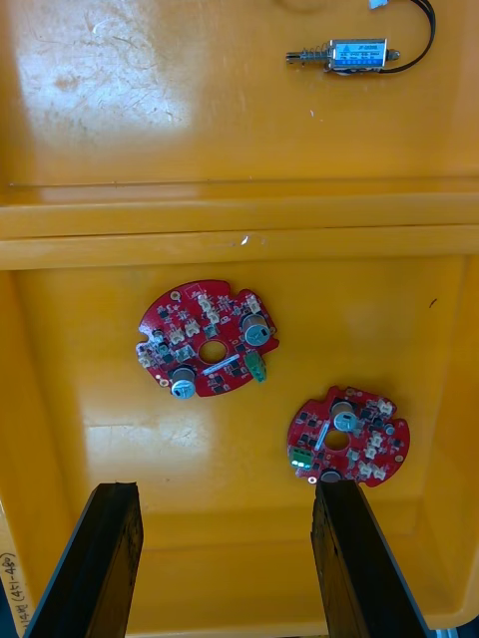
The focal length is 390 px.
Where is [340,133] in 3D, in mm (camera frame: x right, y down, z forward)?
(66, -105, 232)

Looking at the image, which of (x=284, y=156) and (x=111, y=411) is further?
(x=111, y=411)

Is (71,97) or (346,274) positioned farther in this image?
(346,274)

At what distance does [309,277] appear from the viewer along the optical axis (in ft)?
0.85

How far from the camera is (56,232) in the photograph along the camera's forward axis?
0.598ft

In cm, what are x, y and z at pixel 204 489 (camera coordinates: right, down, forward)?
(-2.1, 14.9, 32.2)

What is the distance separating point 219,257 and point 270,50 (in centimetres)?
12.5

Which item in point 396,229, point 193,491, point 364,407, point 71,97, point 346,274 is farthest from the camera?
point 193,491

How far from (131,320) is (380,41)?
217 millimetres

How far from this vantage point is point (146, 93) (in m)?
0.22

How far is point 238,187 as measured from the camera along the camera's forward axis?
224 millimetres

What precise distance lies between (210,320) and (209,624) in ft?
0.75

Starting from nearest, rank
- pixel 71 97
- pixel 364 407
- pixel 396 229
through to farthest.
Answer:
pixel 396 229, pixel 71 97, pixel 364 407

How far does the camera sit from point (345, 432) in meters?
0.29

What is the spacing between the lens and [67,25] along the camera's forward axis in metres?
0.21

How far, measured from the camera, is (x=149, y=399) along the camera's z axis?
0.29m

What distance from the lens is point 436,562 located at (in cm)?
31.2

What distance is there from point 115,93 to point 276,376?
8.21 inches

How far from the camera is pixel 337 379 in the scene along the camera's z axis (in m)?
0.29

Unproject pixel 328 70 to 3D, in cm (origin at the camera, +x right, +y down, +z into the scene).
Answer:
(5.6, -13.5, 21.9)

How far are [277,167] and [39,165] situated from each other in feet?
0.47

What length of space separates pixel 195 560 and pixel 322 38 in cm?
39.2

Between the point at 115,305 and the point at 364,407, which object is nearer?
the point at 115,305
